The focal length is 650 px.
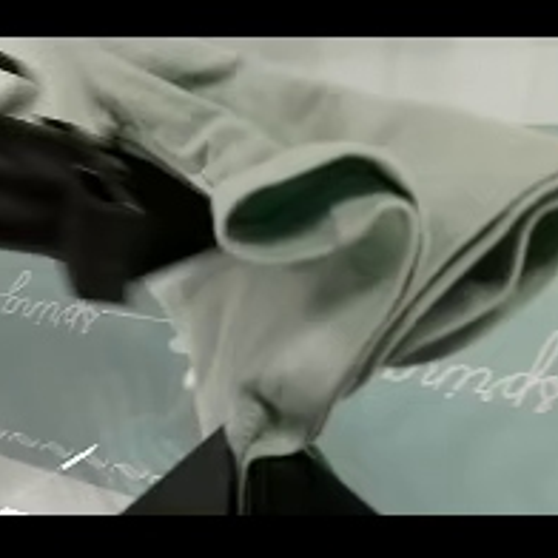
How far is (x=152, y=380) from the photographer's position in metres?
0.457

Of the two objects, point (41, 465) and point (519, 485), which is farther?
point (41, 465)

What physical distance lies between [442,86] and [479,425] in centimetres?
19.4

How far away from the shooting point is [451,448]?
0.377 meters

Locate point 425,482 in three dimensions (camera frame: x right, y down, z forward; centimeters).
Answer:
(8.5, 11.9, 38.1)

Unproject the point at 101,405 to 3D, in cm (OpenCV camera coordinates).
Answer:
(-13.3, 9.5, 47.7)

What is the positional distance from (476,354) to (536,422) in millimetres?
47

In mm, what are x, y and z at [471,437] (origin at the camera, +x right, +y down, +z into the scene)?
(109, 90, 373)

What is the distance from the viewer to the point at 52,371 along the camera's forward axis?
497 millimetres

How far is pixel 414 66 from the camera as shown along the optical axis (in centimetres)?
39.3

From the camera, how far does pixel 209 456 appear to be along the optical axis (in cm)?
16.1

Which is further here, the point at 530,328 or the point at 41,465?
the point at 41,465

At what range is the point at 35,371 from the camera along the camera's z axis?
50.4cm

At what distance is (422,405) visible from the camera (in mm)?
385

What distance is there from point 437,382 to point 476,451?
0.142 ft

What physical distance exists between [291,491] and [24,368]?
42.3 centimetres

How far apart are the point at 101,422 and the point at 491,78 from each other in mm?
347

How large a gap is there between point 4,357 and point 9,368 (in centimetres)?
1.1

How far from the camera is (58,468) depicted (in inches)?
19.47

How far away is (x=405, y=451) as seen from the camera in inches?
15.24
